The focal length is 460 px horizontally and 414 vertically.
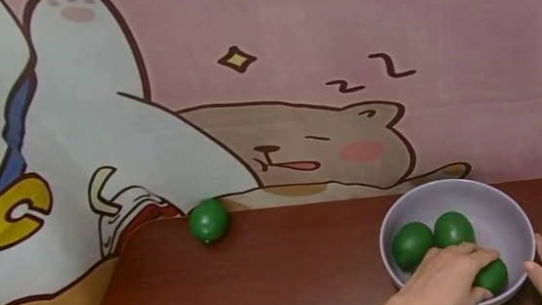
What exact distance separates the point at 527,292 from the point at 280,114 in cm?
42.0

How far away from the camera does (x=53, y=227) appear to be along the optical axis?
694mm

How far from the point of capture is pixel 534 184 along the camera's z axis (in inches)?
27.01

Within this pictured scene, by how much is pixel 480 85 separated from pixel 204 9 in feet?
1.049

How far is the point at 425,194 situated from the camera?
642 mm

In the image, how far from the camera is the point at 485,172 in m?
0.683

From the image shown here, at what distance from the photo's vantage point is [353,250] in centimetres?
72.4

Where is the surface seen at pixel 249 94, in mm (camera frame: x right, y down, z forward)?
(-24, -76, 567)

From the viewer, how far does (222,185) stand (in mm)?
782

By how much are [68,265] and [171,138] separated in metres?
0.238

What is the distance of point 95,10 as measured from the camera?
1.590 ft

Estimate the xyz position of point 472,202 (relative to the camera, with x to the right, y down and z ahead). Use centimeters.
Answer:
(28.6, 8.2, 62.5)

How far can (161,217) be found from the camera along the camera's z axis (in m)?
0.882

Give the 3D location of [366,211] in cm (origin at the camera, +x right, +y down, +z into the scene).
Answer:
(15.8, 11.2, 76.6)

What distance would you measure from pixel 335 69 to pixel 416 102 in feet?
0.387

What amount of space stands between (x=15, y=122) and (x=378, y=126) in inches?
16.76

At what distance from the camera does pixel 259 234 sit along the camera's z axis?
802 millimetres

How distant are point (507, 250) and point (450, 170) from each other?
0.514 feet
